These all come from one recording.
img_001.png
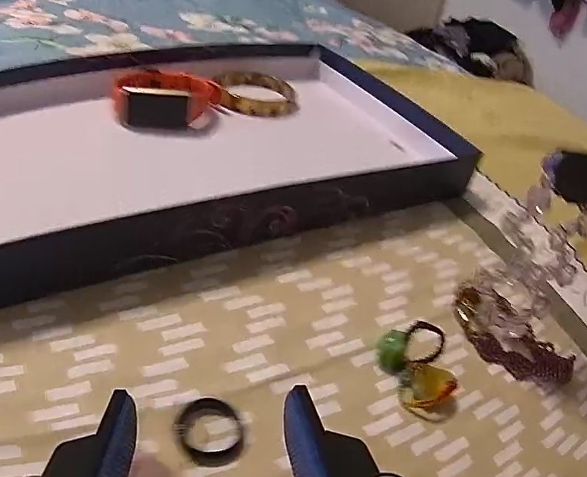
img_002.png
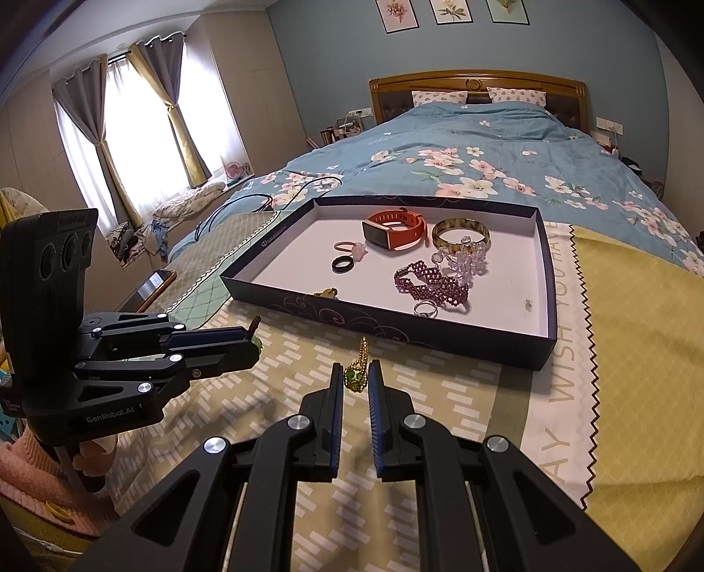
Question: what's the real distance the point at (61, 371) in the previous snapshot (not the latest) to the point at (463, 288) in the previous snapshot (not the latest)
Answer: 183 mm.

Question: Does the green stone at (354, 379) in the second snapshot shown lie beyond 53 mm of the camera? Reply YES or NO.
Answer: YES.

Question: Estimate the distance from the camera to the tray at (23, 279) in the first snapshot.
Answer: 151 mm.

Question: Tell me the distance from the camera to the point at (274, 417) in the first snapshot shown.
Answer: 148 mm.

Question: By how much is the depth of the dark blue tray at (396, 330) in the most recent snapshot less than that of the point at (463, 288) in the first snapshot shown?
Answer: 40 mm.

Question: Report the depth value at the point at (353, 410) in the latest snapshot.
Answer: 157 mm.

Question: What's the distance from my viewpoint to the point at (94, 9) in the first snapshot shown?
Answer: 748 mm.

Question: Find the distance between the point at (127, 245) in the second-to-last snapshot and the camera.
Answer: 170 mm.

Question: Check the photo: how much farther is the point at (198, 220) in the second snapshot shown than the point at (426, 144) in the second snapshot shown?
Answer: 1114 mm.

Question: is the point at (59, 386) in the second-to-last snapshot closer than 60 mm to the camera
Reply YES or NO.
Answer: NO.

